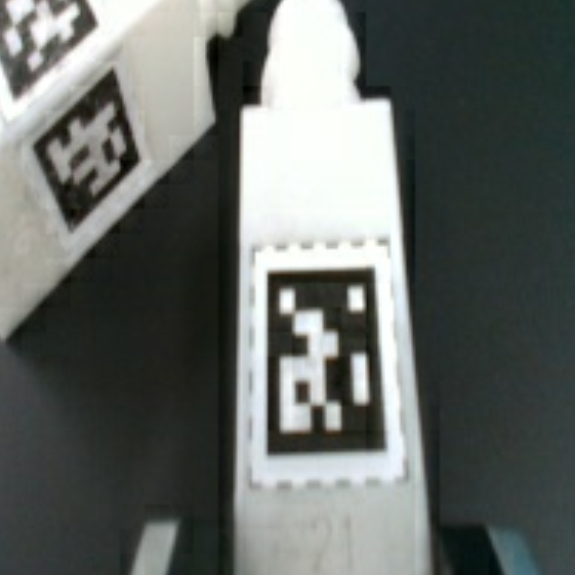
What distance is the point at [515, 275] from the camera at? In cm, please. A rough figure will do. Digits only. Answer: 12
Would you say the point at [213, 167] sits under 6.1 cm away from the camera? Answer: No
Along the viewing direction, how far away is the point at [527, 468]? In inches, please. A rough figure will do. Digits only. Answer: 4
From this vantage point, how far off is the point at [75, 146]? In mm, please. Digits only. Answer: 113
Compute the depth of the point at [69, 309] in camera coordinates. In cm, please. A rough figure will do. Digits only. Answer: 12
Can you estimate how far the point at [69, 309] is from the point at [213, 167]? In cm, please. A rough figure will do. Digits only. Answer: 4
